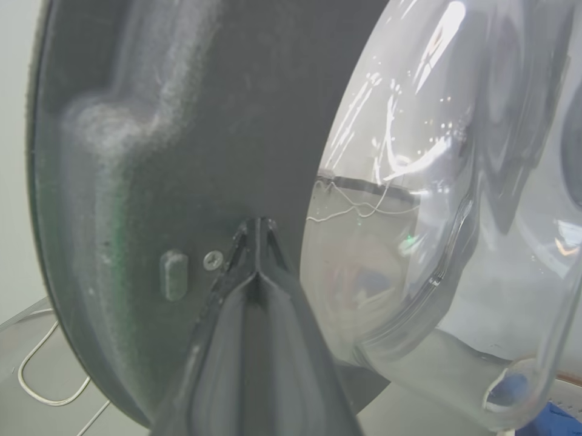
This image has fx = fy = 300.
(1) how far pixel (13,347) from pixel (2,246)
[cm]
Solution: Approximately 29.4 centimeters
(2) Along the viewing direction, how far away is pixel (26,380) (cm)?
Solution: Approximately 60.2 centimeters
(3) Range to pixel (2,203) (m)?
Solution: Approximately 0.541 meters
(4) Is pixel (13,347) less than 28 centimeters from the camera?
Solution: No
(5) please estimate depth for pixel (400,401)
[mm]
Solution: Approximately 574 millimeters
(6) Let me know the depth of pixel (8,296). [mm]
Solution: Approximately 621 millimeters
